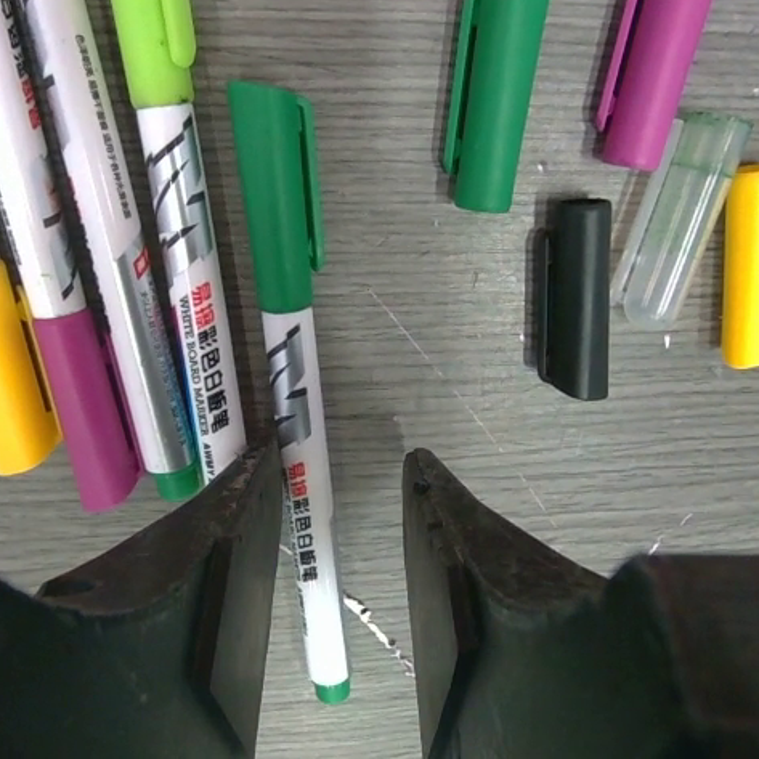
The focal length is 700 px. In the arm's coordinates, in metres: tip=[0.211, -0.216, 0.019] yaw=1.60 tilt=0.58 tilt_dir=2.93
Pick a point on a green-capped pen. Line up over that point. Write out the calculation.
Green-capped pen: pixel (299, 406)
Going straight down, the gripper lands at: (337, 458)
Offset right in the picture: about -0.009 m
Offset up in the picture: about 0.014 m
Picture right, in the arm's axes = (cos(yaw), sin(yaw)) = (cos(1.60), sin(1.60)) = (-0.029, 1.000)
Picture up, in the arm's axes = (-sin(yaw), cos(yaw)) = (-1.000, -0.029)
Move = offset right * picture right + offset up * picture up = -0.009 * (-0.029, 1.000) + 0.014 * (-1.000, -0.029) = (-0.014, -0.009) m
Target = tip + move = (0.211, -0.216) + (-0.014, -0.009) = (0.197, -0.225) m
Length of the move = sqrt((-0.014)^2 + (-0.009)^2) = 0.017 m
Lined up to begin with (within 0.02 m)? 0.017 < 0.02, so yes
